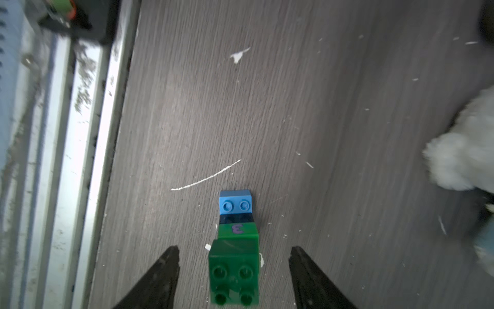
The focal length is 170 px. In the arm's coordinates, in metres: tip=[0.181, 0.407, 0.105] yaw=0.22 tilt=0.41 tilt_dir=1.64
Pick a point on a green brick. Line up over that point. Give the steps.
Green brick: pixel (235, 272)
Going straight down, the gripper lands at: (234, 207)
Error right in the image ~ -0.001 m
Error up in the image ~ -0.019 m
Image right, in the arm's axes = (cos(yaw), sin(yaw)) = (cos(0.22), sin(0.22)) = (0.976, 0.218)
Image up, in the arm's axes = (-sin(yaw), cos(yaw)) = (-0.218, 0.976)
Move = error right * image right + error up * image up = -0.001 * (0.976, 0.218) + (-0.019) * (-0.218, 0.976) = (0.003, -0.019) m
Goal = tip + move = (0.181, 0.407) + (0.003, -0.019) = (0.184, 0.388) m
Length of the move = sqrt(0.003**2 + (-0.019)**2) = 0.019 m
Lined up before the move (within 0.02 m)? 0.019 < 0.02, so yes
